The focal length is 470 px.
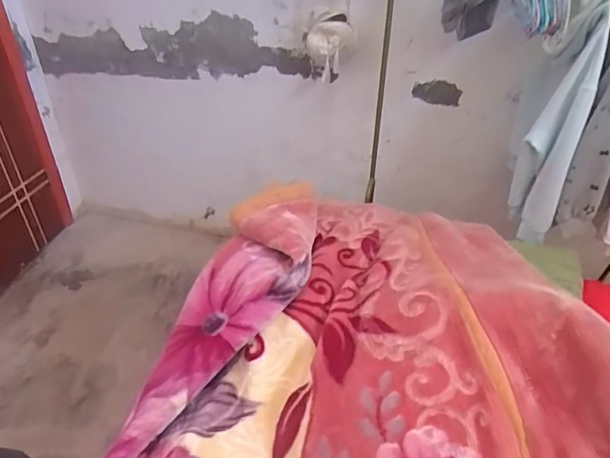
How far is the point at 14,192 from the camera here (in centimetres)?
185.0

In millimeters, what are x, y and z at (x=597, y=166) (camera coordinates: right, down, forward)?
(783, -168, 1273)

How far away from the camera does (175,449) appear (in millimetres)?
911

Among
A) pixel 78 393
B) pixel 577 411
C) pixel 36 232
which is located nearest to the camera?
pixel 577 411

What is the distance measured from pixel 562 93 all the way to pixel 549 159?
18.7cm

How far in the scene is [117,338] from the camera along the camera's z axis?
5.831 feet

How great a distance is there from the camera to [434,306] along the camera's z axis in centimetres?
95.2

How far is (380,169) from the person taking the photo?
1.888 metres

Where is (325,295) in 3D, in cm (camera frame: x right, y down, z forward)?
(4.7, 15.7, 110.2)

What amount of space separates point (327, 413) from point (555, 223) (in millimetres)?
953

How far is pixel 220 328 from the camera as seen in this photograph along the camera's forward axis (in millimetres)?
1006

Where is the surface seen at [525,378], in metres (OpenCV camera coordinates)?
(0.376, 0.254, 0.798)

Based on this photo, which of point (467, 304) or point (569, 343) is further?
point (467, 304)

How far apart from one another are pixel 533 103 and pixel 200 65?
1172 mm

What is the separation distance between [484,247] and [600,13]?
2.128 feet

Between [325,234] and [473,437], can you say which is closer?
[473,437]

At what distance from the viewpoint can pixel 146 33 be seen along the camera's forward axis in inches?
61.81

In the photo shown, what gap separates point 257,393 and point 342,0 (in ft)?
4.461

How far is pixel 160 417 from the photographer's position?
3.031 ft

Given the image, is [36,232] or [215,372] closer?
[215,372]

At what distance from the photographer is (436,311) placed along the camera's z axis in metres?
0.933

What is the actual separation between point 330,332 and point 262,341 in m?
0.153

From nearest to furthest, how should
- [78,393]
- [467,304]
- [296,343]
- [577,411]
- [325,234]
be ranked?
[577,411] → [467,304] → [296,343] → [325,234] → [78,393]
